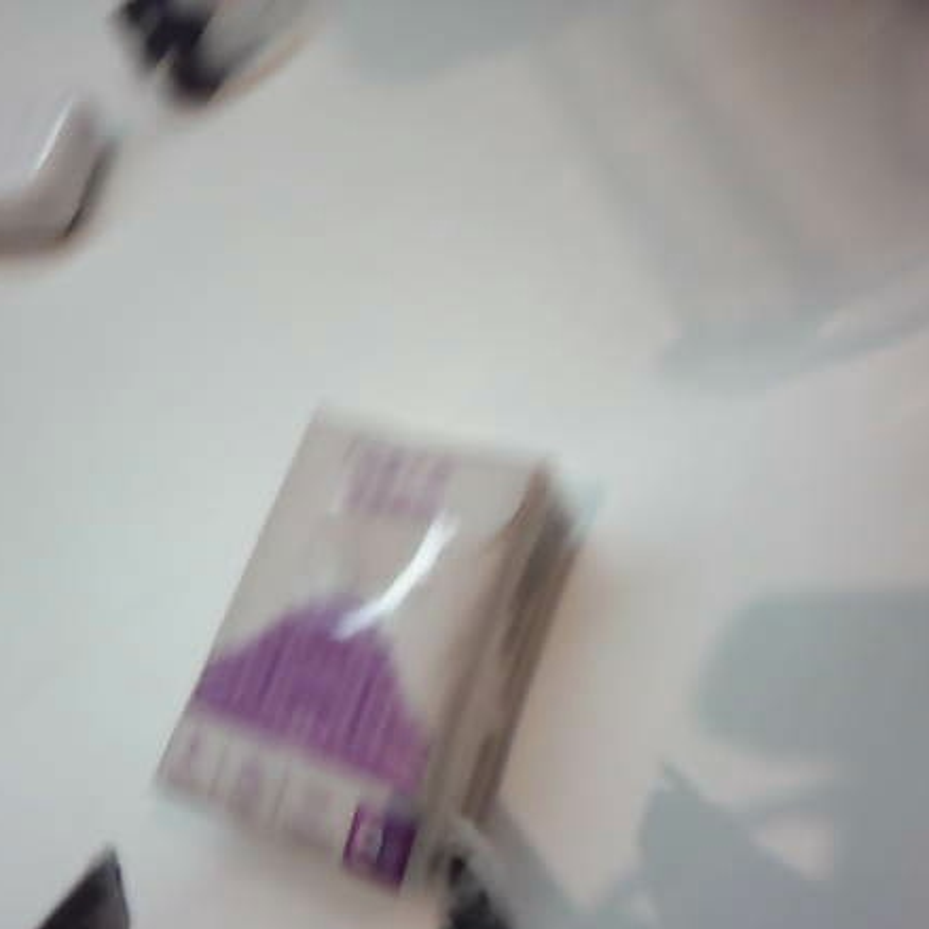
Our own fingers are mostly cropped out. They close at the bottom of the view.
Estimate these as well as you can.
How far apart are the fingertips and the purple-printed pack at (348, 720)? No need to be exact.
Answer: around 6 cm
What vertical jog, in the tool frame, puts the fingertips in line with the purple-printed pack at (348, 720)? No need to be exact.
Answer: 3 cm down
